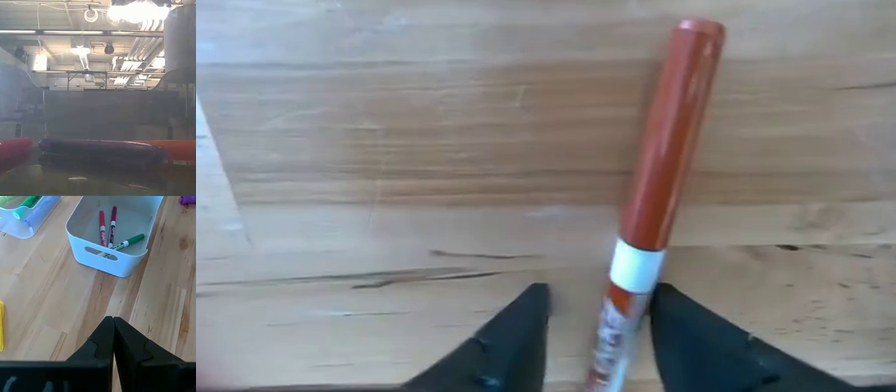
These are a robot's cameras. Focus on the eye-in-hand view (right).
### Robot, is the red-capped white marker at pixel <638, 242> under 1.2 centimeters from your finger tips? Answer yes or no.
No.

